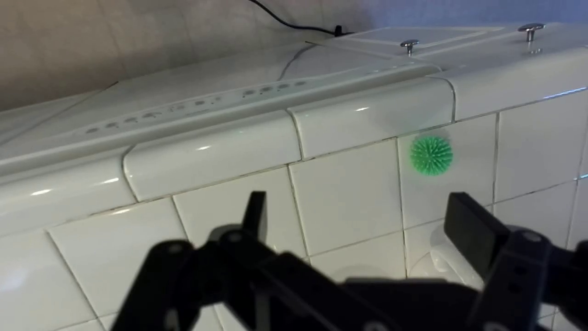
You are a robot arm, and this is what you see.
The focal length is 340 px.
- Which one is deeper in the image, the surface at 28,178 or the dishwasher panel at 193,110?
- The more distant is the dishwasher panel at 193,110.
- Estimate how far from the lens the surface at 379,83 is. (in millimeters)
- The camera is 372 millimeters from the surface at 379,83.
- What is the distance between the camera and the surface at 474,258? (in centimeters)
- Estimated at 13.6 centimeters.
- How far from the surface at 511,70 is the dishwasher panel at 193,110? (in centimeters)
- Best guess: 33.6 centimeters.
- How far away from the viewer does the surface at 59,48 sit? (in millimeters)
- Approximately 974 millimeters.
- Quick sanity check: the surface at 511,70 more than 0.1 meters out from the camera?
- yes
